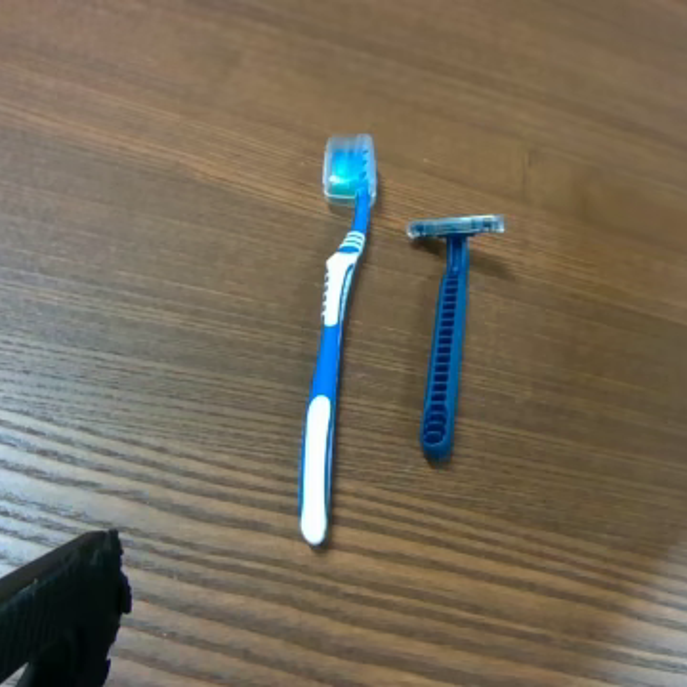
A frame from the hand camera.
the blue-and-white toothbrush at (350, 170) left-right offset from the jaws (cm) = left: 3.4
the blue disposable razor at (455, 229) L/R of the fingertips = right
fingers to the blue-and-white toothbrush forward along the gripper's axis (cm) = 21.7
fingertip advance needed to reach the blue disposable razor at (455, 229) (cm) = 20.1
